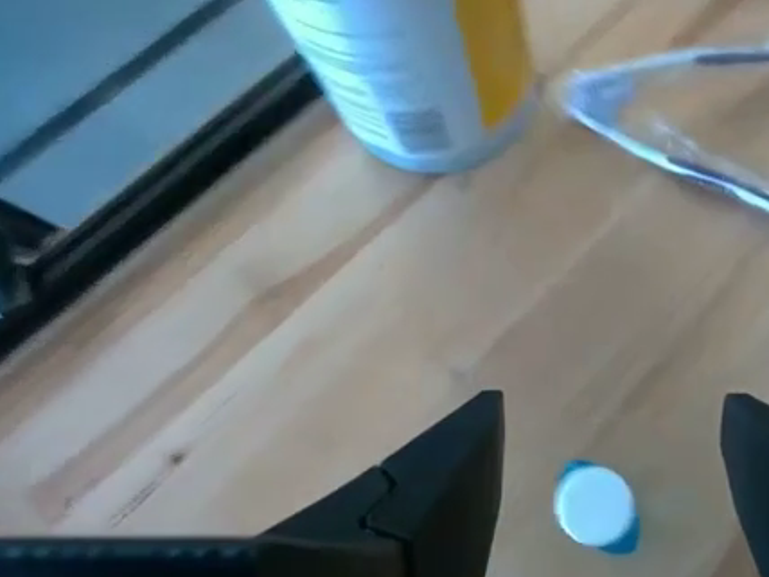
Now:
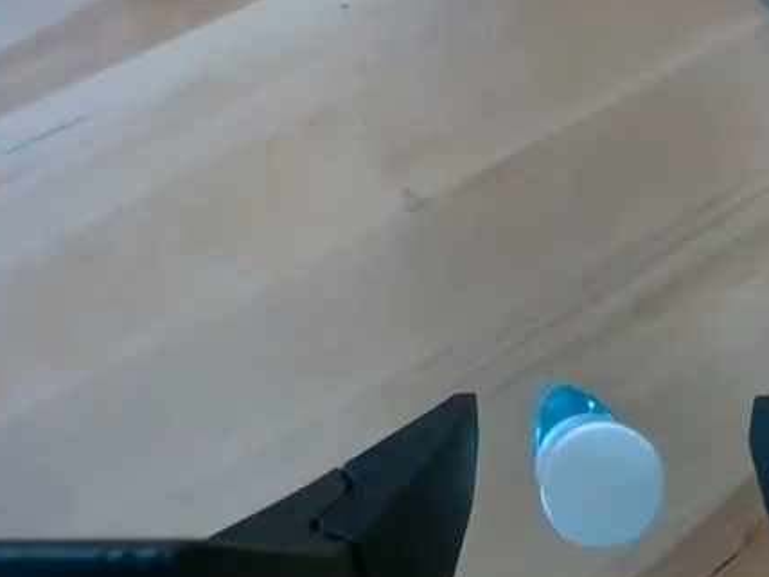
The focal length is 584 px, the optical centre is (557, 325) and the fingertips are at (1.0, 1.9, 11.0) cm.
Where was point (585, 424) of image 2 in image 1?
[586, 469]
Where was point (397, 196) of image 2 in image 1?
[446, 376]
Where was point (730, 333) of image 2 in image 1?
[697, 400]
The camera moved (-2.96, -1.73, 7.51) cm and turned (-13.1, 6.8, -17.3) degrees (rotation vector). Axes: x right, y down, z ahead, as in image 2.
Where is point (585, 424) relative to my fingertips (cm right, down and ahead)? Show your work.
Match in image 1: (586, 469)
Lens distortion: small
Without the rotation = (586, 469) rotated by (13.1, -6.8, 17.3) degrees = (494, 327)
Disparity in y = 327 - 424 = -97 px
Pixels from centre = 327 - 325 = 2 px
Depth = (focal length · move down - pixels from centre · move ahead) / disparity = (584 · (-1.73) - 2 · 7.51) / (-97) = (-1010.32 - 15.02) / (-97) = -1025.34 / (-97) = 10.6 cm
Right of the camera = (x - centre x) · depth / focal length = (585 - 557) · 10.6 / 584 = 0.5 cm
Down from the camera = (y - centre y) · depth / focal length = (424 - 325) · 10.6 / 584 = 1.8 cm
From the fingertips = (right, down, depth) - fingertips = (0.5, 1.8, 10.6) - (1.0, 1.9, 11.0) = (-0.5, -0.1, -0.4) cm
Between the fingers? yes
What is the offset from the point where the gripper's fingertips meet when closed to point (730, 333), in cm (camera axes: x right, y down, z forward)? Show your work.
Match in image 1: (697, 400)
Lens distortion: small
Without the rotation = (697, 400) rotated by (13.1, -6.8, 17.3) degrees = (617, 295)
Disparity in x = 617 - 730 = -113 px
Pixels from centre = 617 - 557 = 60 px
Depth = (focal length · move right - pixels from centre · move ahead) / disparity = (584 · (-2.96) - 60 · 7.51) / (-113) = (-1728.64 - 450.6) / (-113) = -2179.24 / (-113) = 19.3 cm
Right of the camera = (x - centre x) · depth / focal length = (730 - 557) · 19.3 / 584 = 5.7 cm
Down from the camera = (y - centre y) · depth / focal length = (333 - 325) · 19.3 / 584 = 0.3 cm
From the fingertips = (right, down, depth) - fingertips = (5.7, 0.3, 19.3) - (1.0, 1.9, 11.0) = (4.7, -1.6, 8.3) cm
Between the fingers? no
